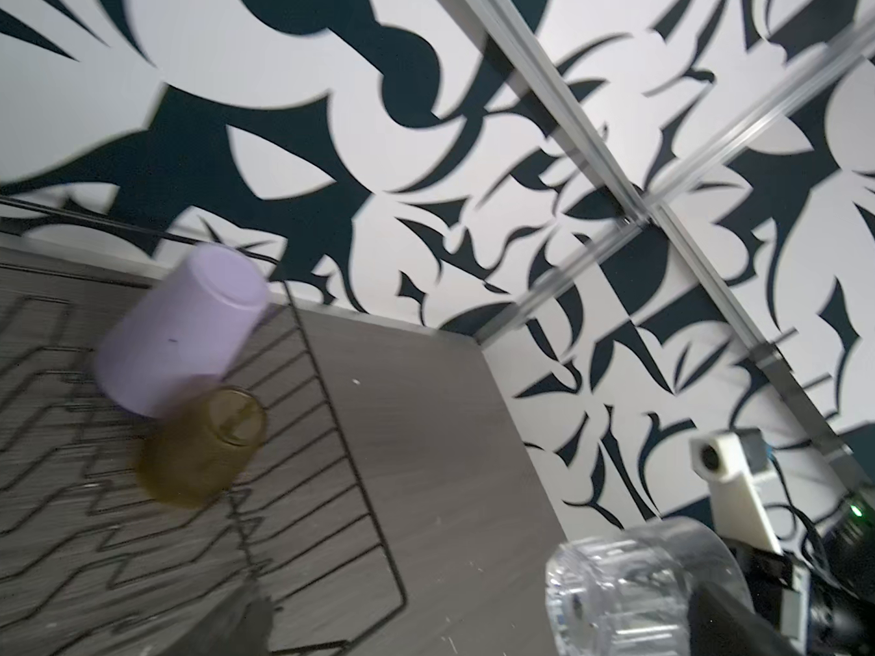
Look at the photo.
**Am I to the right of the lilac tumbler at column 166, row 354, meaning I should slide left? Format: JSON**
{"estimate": true}

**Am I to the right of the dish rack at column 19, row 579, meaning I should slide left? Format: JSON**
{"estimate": true}

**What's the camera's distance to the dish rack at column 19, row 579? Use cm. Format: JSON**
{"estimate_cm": 27.1}

